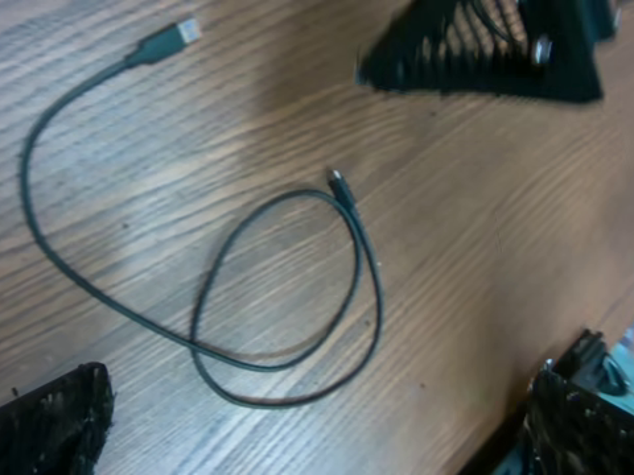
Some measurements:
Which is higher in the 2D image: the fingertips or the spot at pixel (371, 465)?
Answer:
the fingertips
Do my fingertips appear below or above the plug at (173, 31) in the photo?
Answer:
below
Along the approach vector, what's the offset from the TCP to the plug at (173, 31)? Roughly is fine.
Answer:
8 inches
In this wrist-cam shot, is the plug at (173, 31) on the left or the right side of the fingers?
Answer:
left
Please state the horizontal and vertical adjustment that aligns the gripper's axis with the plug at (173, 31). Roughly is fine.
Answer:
4 inches to the left, then 3 inches up
